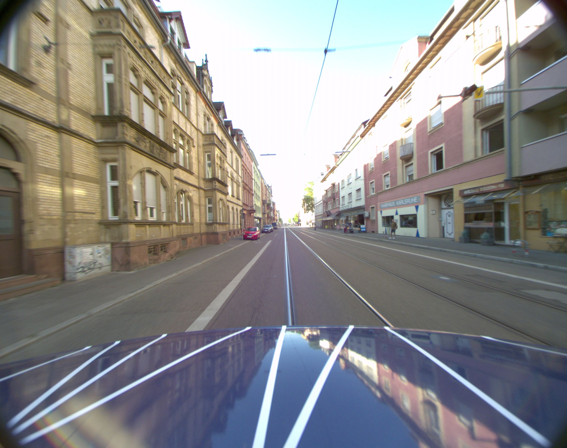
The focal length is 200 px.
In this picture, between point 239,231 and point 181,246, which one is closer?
point 181,246

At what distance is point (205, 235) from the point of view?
643 inches

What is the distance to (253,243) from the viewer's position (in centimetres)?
1894

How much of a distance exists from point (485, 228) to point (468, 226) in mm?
1005

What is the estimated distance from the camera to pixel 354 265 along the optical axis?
774 cm

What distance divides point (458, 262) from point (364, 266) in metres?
4.00

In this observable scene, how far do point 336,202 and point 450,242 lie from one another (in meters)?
31.1

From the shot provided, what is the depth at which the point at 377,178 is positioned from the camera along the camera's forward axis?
952 inches

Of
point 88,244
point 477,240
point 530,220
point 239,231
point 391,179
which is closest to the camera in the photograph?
point 88,244

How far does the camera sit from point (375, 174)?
2460cm

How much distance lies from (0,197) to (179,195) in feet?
26.6

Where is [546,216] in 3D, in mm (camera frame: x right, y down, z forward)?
(11149, -394, 8459)

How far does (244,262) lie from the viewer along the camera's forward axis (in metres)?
9.15

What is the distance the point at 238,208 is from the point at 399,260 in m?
23.9

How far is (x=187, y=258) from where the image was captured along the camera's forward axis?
419 inches

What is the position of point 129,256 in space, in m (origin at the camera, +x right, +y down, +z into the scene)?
(-5.45, 1.08, 7.01)

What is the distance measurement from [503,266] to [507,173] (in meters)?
4.91

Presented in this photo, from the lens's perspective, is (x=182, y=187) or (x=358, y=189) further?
(x=358, y=189)

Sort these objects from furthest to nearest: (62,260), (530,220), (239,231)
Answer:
(239,231) > (530,220) > (62,260)

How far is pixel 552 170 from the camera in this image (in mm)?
7765

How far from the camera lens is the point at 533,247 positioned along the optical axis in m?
8.96

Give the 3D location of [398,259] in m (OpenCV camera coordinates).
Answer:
(4.92, 1.45, 8.64)

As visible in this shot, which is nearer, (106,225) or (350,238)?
(106,225)
